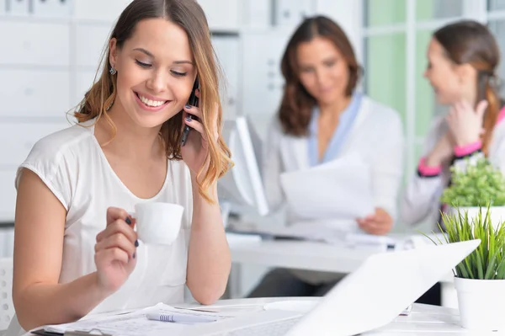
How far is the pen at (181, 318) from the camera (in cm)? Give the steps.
Opposite edges: (145, 316), (216, 320)
True size parallel to the image plane ≈ 12.3 cm
Size in pixels = √((216 − 145)² + (320 − 316)²) = 71 px
Focal length ≈ 800 px
Depth = focal length × true size / size in pixels = 800 × 12.3 / 71 = 138.6 cm
